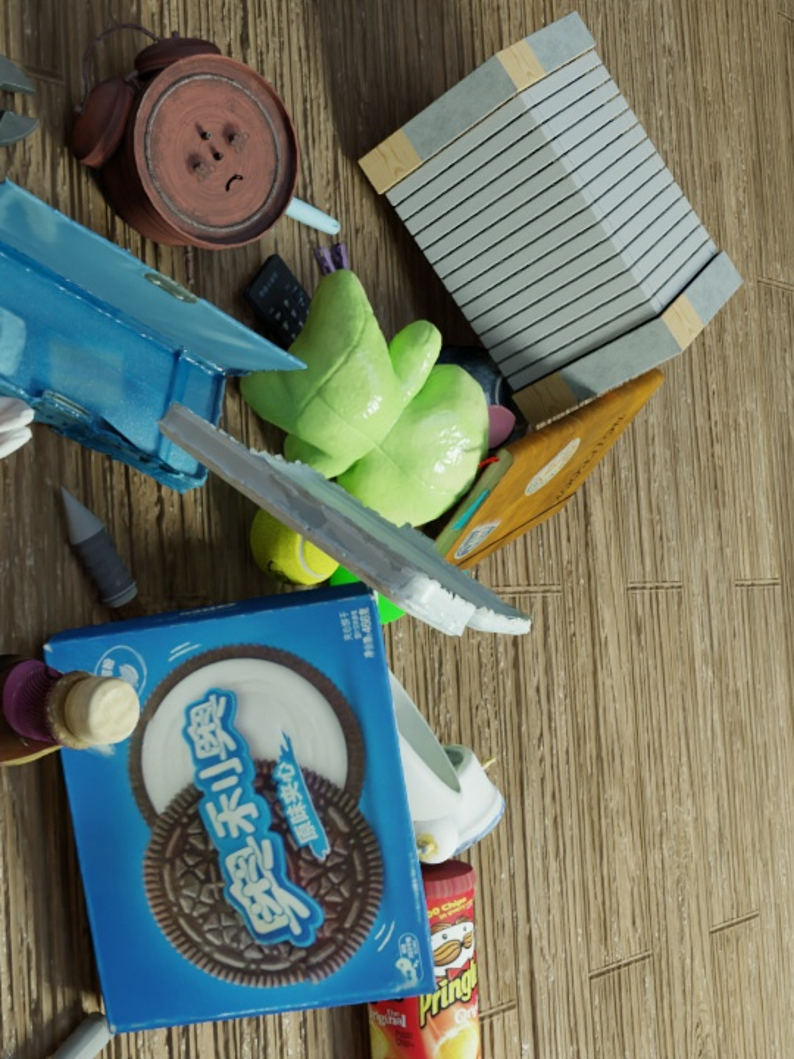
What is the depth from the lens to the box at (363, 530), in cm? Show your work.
Edges: (176, 404), (500, 634)
Physical size across the line of sight ≈ 23.6 cm
Apparent size = sqrt((500 - 176)^2 + (634 - 404)^2) = 397 px
Focal length ≈ 1350 px
Depth = focal length * physical size / apparent size = 1350 * 23.6 / 397 = 80.3 cm
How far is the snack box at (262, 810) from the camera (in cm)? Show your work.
Edges: (207, 607), (270, 1013)
Physical size across the line of sight ≈ 24.1 cm
Apparent size = sqrt((270 - 207)^2 + (1013 - 607)^2) = 411 px
Depth = focal length * physical size / apparent size = 1350 * 24.1 / 411 = 79.2 cm
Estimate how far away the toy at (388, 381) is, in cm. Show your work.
Edges: (294, 339), (472, 480)
Physical size across the line of sight ≈ 15.7 cm
Apparent size = sqrt((472 - 294)^2 + (480 - 339)^2) = 227 px
Depth = focal length * physical size / apparent size = 1350 * 15.7 / 227 = 93.4 cm
